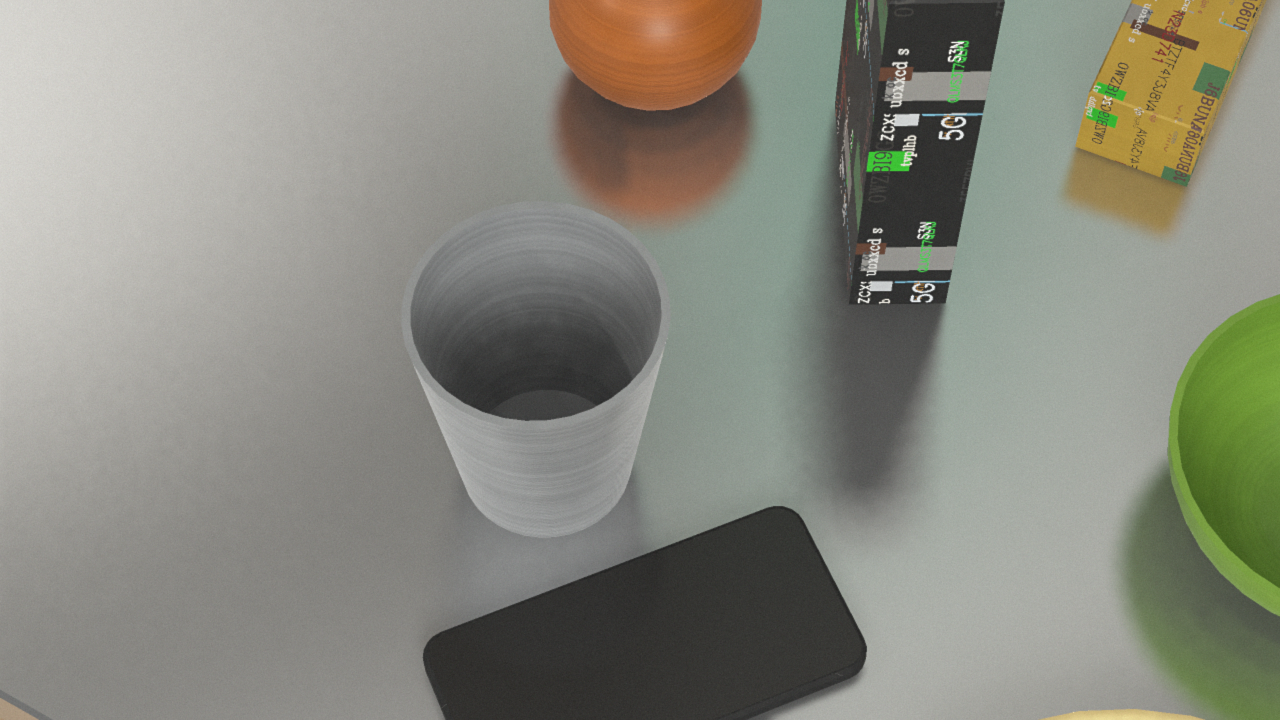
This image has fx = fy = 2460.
| distance from camera to the cup @ (536, 354) | 90 cm |
| straight-line distance point (600, 603) to the cup @ (536, 354) | 10 cm |
| depth to the phone @ (661, 635) | 86 cm |
| the phone @ (661, 635) to point (595, 672) straight line | 3 cm |
| point (485, 470) camera distance | 84 cm |
| Euclidean distance point (1140, 107) to point (93, 488) | 42 cm |
